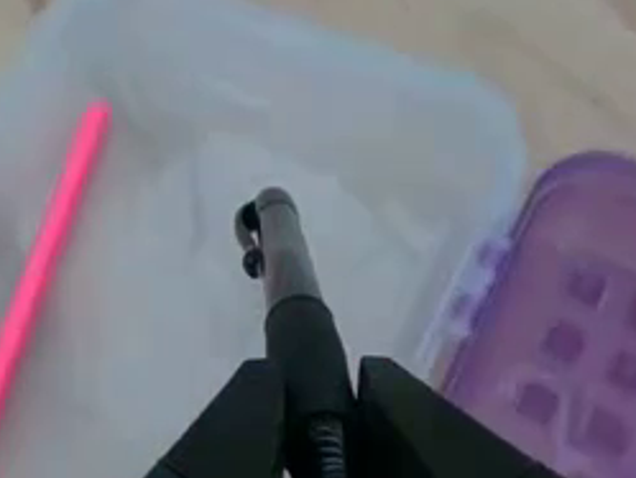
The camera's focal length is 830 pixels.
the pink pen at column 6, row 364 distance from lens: 21.4 cm
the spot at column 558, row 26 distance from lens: 25.5 cm
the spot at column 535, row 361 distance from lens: 21.3 cm
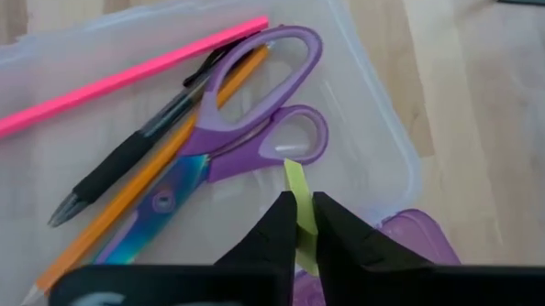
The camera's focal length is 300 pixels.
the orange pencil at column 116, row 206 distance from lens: 13.1 cm
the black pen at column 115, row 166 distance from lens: 13.3 cm
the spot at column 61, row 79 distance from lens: 14.2 cm
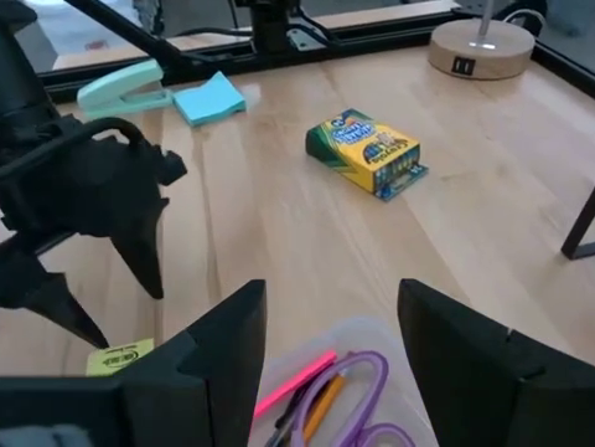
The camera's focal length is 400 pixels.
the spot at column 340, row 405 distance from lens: 25.9 cm
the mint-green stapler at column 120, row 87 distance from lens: 51.6 cm
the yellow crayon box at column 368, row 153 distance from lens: 39.9 cm
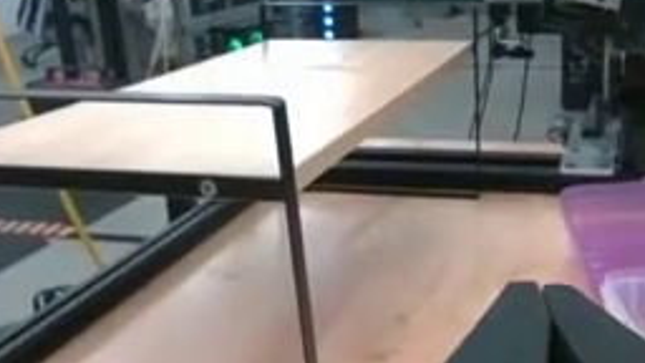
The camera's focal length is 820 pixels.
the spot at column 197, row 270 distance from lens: 63.6 cm
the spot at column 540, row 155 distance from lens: 79.0 cm
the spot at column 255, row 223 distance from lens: 72.7 cm
